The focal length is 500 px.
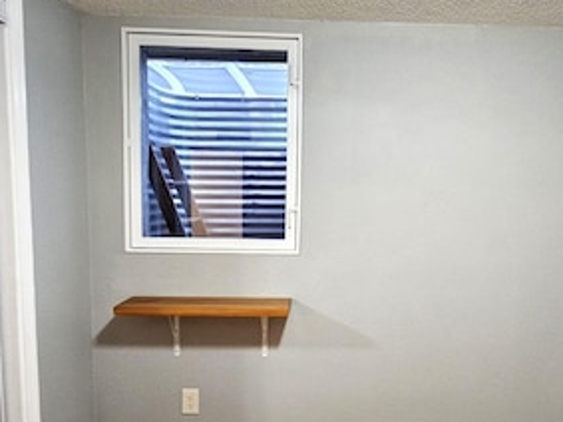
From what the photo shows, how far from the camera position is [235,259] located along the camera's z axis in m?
2.48

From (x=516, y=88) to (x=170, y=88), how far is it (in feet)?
5.43

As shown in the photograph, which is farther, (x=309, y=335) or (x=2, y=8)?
(x=309, y=335)

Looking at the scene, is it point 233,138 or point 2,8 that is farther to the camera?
point 233,138

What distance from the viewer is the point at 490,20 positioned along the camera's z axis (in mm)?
2263

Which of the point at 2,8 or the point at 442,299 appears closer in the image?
the point at 2,8

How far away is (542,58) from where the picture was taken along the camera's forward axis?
7.59 ft

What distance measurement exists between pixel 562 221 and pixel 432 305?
2.48 ft

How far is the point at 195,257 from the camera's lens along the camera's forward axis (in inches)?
98.4

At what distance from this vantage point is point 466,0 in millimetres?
2038

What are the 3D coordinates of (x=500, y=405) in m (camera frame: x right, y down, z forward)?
(1.12, 0.99, 2.37)

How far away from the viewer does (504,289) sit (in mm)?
2357

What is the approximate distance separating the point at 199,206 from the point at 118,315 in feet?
2.10

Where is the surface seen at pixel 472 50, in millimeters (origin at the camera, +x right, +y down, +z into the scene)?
(924, -754, 2351)

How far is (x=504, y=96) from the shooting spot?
234 cm

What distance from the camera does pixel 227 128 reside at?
2.49 metres

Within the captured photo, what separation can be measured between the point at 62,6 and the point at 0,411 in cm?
166

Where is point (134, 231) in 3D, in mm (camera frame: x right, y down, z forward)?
(-683, 114, 2534)

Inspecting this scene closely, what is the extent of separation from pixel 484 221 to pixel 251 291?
1192mm

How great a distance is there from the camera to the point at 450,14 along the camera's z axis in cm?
222

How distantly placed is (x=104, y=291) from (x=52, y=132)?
0.78m
